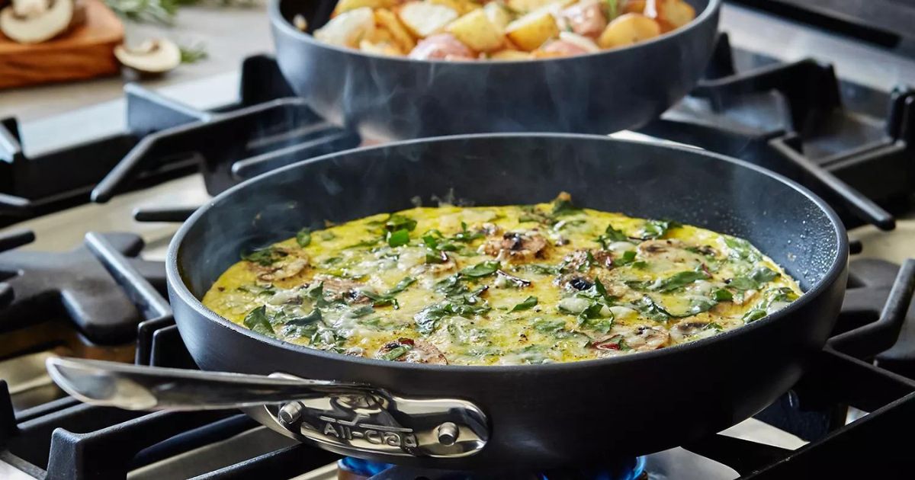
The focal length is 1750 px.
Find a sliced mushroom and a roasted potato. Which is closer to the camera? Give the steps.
Sliced mushroom: pixel (412, 352), depth ≈ 64.3 cm
Roasted potato: pixel (476, 31), depth ≈ 86.2 cm
Depths: 64.3 < 86.2
Answer: sliced mushroom
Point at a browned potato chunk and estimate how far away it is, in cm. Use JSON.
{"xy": [348, 27], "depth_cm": 88.9}
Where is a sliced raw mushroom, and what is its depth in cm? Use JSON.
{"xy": [150, 56], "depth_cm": 107.9}
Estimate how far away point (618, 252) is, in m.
0.728
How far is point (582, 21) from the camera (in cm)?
88.2
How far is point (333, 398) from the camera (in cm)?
58.1
